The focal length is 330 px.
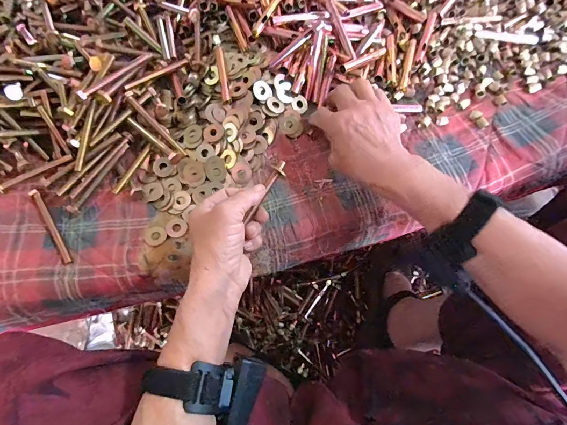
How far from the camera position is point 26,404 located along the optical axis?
0.23 metres

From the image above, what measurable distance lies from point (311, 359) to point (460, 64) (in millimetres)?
536

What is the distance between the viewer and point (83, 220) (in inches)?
14.98

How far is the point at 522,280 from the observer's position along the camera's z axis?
0.28 metres

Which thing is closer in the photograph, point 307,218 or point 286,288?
point 307,218

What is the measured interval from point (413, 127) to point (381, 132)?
110 millimetres

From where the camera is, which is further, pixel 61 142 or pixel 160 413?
pixel 61 142

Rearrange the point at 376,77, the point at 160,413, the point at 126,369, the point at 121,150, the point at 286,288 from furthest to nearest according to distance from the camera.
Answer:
the point at 286,288 > the point at 376,77 > the point at 121,150 > the point at 126,369 > the point at 160,413

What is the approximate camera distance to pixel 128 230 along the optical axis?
1.228 ft

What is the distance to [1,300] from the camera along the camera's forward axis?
335 millimetres

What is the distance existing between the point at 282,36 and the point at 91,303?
0.41 metres

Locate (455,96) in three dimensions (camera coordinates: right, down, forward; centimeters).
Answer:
(22.4, -15.1, 44.8)

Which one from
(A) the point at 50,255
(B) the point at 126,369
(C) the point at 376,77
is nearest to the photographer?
(B) the point at 126,369

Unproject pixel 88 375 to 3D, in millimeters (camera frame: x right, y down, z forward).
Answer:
(-164, 137, 266)

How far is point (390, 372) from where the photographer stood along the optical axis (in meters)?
0.41

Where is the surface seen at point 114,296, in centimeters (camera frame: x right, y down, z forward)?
(-20.1, 10.0, 37.7)

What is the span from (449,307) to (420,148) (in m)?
0.25

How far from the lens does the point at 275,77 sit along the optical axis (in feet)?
1.42

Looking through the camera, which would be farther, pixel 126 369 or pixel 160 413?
pixel 126 369

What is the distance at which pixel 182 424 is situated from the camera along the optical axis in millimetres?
240

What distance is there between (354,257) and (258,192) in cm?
46.7

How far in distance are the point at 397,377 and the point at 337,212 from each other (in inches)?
8.17

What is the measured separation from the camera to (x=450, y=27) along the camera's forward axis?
47.6 cm
